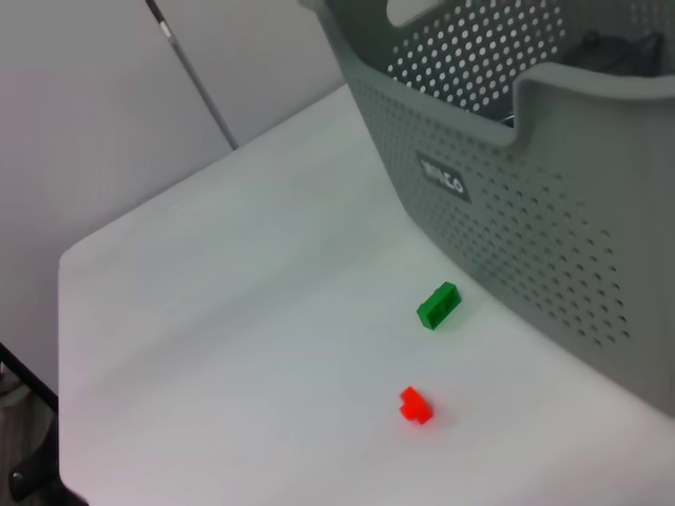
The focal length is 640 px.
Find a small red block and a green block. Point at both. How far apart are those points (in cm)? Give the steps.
Small red block: pixel (416, 408), depth ≈ 37.0 cm
Green block: pixel (446, 297), depth ≈ 42.8 cm
Difference in the image plane ≈ 6.6 cm
Depth difference = 42.8 − 37.0 = 5.8 cm
Total distance = √(difference in the image plane² + depth difference²) = √(6.6² + 5.8²) = 8.8 cm
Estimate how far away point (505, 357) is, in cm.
38.8
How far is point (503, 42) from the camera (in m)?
0.55
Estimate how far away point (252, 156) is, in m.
0.77
